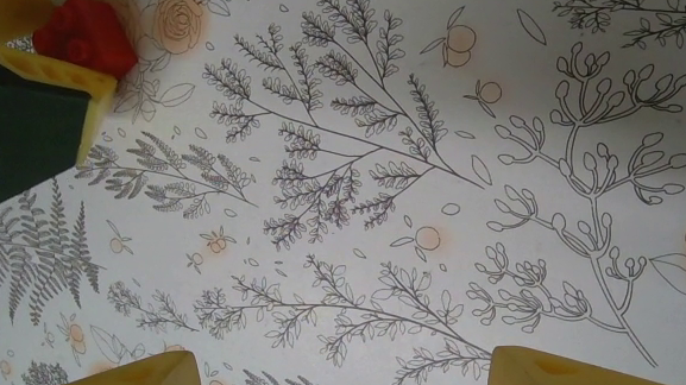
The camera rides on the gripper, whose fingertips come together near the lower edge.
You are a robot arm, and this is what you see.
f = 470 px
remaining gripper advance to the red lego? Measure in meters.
0.136 m
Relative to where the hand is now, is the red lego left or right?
left
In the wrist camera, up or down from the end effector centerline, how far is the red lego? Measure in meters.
0.050 m up
